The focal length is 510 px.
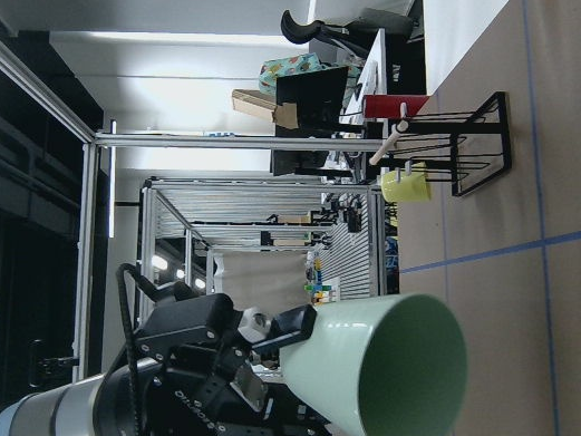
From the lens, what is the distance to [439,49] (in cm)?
122.6

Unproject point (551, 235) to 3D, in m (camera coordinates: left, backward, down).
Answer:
(-0.356, -0.710, 0.024)

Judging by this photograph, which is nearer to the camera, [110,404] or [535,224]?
[110,404]

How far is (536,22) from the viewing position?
758 millimetres

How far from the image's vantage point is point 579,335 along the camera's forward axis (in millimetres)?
641

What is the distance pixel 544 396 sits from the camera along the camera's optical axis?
706mm

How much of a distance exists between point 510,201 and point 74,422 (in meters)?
0.701

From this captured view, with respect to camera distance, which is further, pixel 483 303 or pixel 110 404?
pixel 483 303

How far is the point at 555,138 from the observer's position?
707 millimetres

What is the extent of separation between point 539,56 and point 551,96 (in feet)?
0.242

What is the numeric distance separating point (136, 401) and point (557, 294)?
56.5 centimetres

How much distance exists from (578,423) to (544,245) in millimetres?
233

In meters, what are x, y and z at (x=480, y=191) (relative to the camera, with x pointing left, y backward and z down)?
(-0.340, -0.933, -0.048)

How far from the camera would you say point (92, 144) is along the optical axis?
4.735ft

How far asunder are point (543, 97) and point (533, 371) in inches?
15.32

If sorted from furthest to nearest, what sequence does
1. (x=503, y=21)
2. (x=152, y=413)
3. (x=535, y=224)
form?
1. (x=503, y=21)
2. (x=535, y=224)
3. (x=152, y=413)

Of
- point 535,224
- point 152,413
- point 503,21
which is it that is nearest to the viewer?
point 152,413

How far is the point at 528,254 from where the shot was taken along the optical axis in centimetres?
76.9

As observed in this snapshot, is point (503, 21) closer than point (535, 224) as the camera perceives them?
No

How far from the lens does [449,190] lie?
1072 mm

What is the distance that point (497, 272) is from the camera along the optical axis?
2.808 ft

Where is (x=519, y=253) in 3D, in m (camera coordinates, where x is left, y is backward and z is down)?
(-0.349, -0.794, 0.055)

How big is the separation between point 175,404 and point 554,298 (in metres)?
0.541
